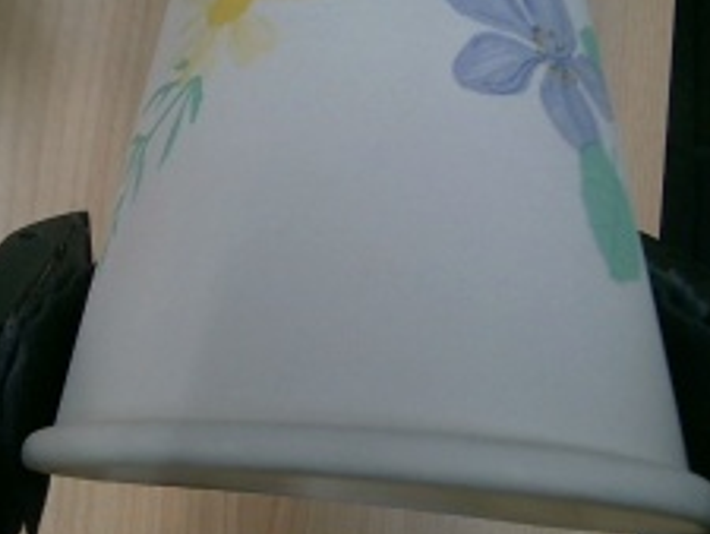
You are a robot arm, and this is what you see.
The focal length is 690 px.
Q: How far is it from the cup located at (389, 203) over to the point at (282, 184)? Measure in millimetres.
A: 10 millimetres
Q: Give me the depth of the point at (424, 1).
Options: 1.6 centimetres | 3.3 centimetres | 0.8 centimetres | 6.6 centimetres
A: 6.6 centimetres
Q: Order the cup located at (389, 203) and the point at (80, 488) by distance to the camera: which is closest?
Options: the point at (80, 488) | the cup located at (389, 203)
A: the cup located at (389, 203)
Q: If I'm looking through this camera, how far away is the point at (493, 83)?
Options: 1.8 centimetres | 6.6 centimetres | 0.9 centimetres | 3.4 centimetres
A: 6.6 centimetres
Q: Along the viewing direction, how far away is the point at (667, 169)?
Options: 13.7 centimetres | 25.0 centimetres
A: 25.0 centimetres
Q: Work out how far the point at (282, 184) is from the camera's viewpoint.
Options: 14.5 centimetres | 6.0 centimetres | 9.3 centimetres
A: 6.0 centimetres
